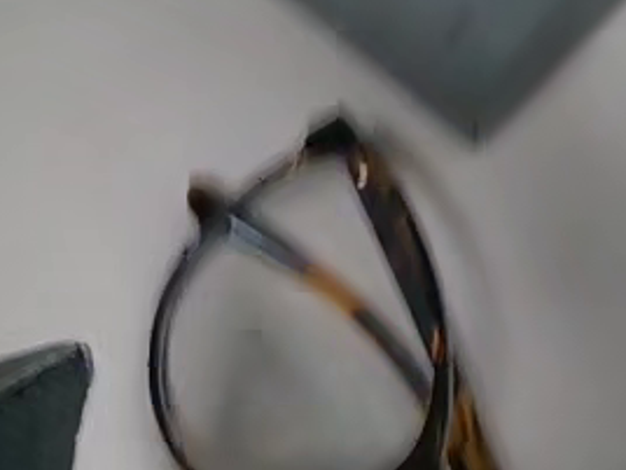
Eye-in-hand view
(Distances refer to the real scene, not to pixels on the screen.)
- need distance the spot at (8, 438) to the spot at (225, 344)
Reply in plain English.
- I get 67 mm.
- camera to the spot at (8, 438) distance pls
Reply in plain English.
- That's 78 mm.
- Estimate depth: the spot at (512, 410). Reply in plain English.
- Looks like 136 mm.
